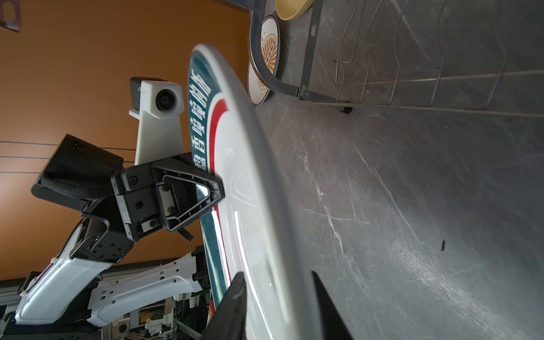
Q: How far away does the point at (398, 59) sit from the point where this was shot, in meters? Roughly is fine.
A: 0.23 meters
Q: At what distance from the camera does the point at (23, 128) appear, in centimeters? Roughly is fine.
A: 54 centimeters
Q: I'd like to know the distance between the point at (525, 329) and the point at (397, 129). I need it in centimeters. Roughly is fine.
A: 17 centimeters
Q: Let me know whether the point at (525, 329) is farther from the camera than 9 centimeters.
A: yes
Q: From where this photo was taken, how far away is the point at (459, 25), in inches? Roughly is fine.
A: 7 inches
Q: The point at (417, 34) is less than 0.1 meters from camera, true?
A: no
